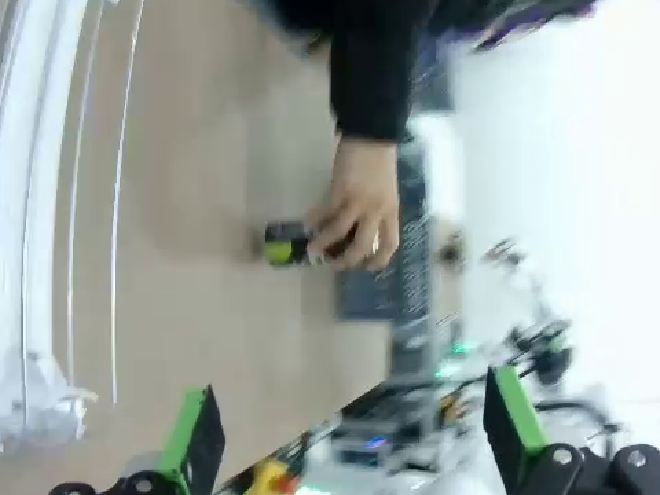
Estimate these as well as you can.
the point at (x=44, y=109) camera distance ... 0.33 metres
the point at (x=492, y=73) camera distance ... 4.37 metres
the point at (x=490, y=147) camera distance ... 4.41 metres
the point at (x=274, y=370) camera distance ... 0.67 metres
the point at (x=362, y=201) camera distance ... 0.53 metres
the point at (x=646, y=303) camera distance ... 3.77 metres
